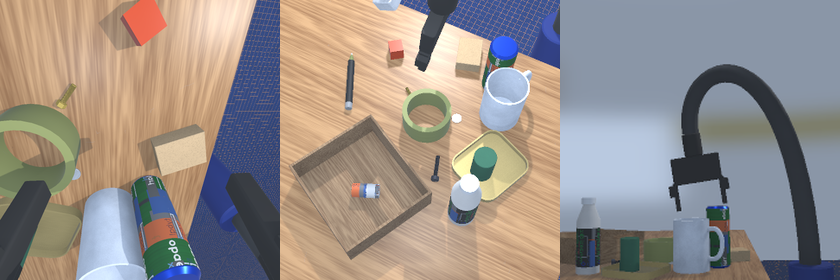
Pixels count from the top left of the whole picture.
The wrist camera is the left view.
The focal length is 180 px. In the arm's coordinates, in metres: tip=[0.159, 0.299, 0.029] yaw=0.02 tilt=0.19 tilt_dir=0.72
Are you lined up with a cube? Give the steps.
Cube: at (143, 21)
Where the gripper would land: (121, 113)
Offset right in the image ≈ 0.023 m
Offset up in the image ≈ 0.092 m
Image right, in the arm's axes = (cos(yaw), sin(yaw)) = (cos(0.02), sin(0.02)) = (1.000, 0.020)
Image up, in the arm's axes = (-sin(yaw), cos(yaw)) = (-0.020, 1.000)
Move = offset right × image right + offset up × image up = 0.023 × (1.000, 0.020) + 0.092 × (-0.020, 1.000) = (0.021, 0.092) m
New position = tip + move = (0.159, 0.299) + (0.021, 0.092) = (0.180, 0.391) m
Distance to move = √(0.021² + 0.092²) = 0.094 m
Lined up (within 0.02 m)? 0.094 ≥ 0.02, so no
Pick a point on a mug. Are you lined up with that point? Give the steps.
Mug: at (110, 238)
Where the gripper would land: (121, 113)
Offset right in the image ≈ -0.027 m
Offset up in the image ≈ -0.117 m
Image right, in the arm's axes = (cos(yaw), sin(yaw)) = (cos(0.02), sin(0.02)) = (1.000, 0.020)
Image up, in the arm's axes = (-sin(yaw), cos(yaw)) = (-0.020, 1.000)
Move = offset right × image right + offset up × image up = -0.027 × (1.000, 0.020) + (-0.117) × (-0.020, 1.000) = (-0.025, -0.118) m
New position = tip + move = (0.159, 0.299) + (-0.025, -0.118) = (0.134, 0.181) m
Distance to move = √((-0.025)² + (-0.118)²) = 0.121 m
Lined up (within 0.02 m)? 0.121 ≥ 0.02, so no
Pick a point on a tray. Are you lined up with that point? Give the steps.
Tray: at (52, 229)
Where the gripper would land: (121, 113)
Offset right in the image ≈ -0.125 m
Offset up in the image ≈ -0.187 m
Image right, in the arm's axes = (cos(yaw), sin(yaw)) = (cos(0.02), sin(0.02)) = (1.000, 0.020)
Image up, in the arm's axes = (-sin(yaw), cos(yaw)) = (-0.020, 1.000)
Move = offset right × image right + offset up × image up = -0.125 × (1.000, 0.020) + (-0.187) × (-0.020, 1.000) = (-0.121, -0.190) m
New position = tip + move = (0.159, 0.299) + (-0.121, -0.190) = (0.038, 0.109) m
Distance to move = √((-0.121)² + (-0.190)²) = 0.225 m
Lined up (within 0.02 m)? 0.225 ≥ 0.02, so no
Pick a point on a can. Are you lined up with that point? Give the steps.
Can: at (161, 233)
Where the gripper would land: (121, 113)
Offset right in the image ≈ 0.027 m
Offset up in the image ≈ -0.100 m
Image right, in the arm's axes = (cos(yaw), sin(yaw)) = (cos(0.02), sin(0.02)) = (1.000, 0.020)
Image up, in the arm's axes = (-sin(yaw), cos(yaw)) = (-0.020, 1.000)
Move = offset right × image right + offset up × image up = 0.027 × (1.000, 0.020) + (-0.100) × (-0.020, 1.000) = (0.029, -0.099) m
New position = tip + move = (0.159, 0.299) + (0.029, -0.099) = (0.188, 0.200) m
Distance to move = √(0.029² + (-0.099)²) = 0.103 m
Lined up (within 0.02 m)? 0.103 ≥ 0.02, so no
